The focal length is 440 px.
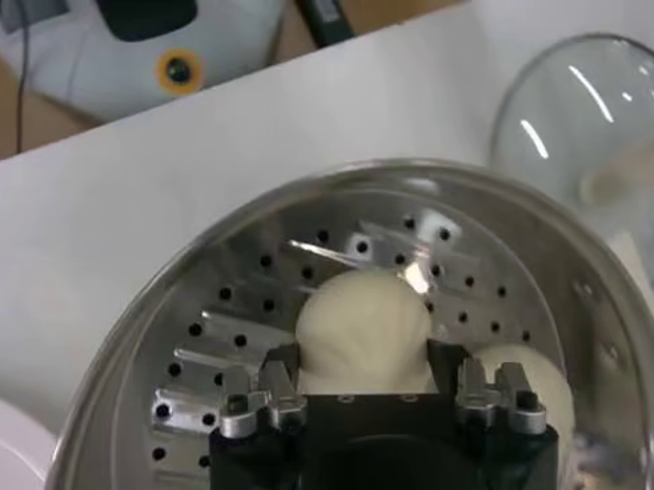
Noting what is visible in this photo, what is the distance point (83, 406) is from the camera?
16.2 centimetres

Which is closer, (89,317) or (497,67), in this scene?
(89,317)

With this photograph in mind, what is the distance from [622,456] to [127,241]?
0.379 m

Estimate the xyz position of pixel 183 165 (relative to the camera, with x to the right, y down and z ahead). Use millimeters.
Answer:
(-121, -67, 376)

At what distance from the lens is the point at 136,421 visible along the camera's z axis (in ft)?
0.749

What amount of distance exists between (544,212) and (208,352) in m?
0.188

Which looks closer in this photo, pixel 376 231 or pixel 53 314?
pixel 376 231

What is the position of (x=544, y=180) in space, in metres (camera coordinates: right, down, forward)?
(0.227, -0.068, 0.449)

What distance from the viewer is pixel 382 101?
16.34 inches

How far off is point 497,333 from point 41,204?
13.95 inches

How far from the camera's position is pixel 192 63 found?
0.842 m

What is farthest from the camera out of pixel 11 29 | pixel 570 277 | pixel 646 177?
pixel 11 29

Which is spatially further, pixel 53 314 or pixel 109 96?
pixel 109 96

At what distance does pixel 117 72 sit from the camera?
82.1 cm

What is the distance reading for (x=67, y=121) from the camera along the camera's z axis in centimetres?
96.8

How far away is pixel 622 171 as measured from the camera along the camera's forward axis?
421 mm

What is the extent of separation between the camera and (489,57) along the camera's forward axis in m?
0.438

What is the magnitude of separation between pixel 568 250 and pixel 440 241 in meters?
0.071

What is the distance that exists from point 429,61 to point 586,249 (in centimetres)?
27.8

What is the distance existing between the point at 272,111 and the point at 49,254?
216mm

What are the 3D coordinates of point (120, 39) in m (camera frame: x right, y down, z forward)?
(-0.375, -0.374, 0.817)

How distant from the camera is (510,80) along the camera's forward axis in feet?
1.456

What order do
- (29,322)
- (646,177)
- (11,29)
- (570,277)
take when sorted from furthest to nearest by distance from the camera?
(11,29) > (646,177) > (29,322) > (570,277)
